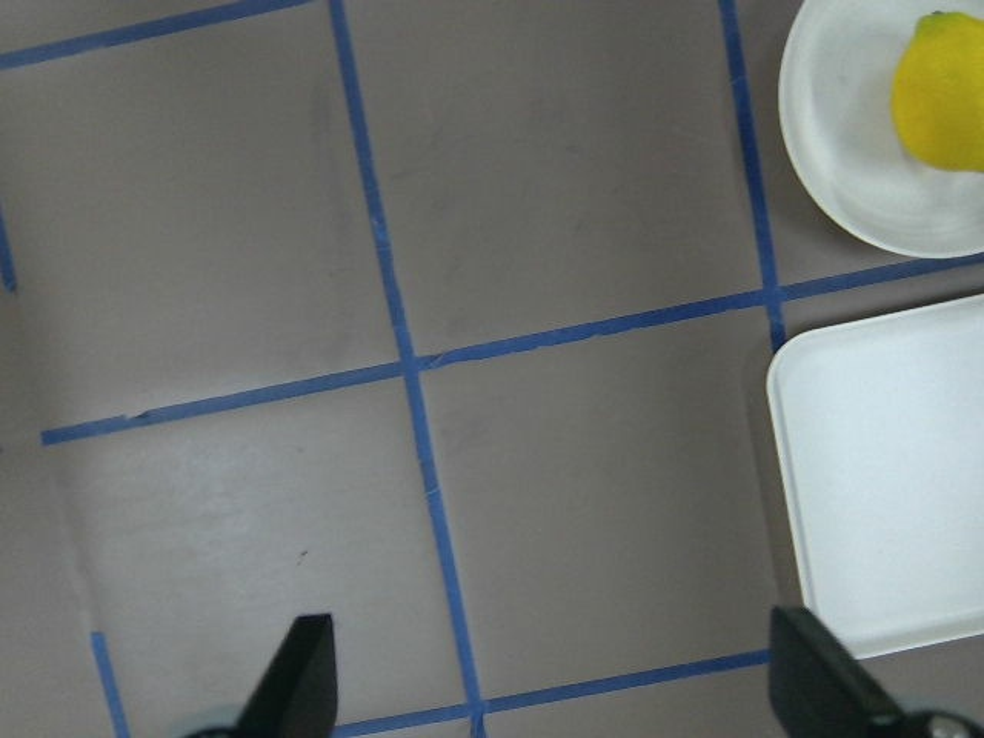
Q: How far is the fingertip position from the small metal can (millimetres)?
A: I don't see a small metal can.
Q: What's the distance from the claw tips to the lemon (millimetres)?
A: 383 millimetres.
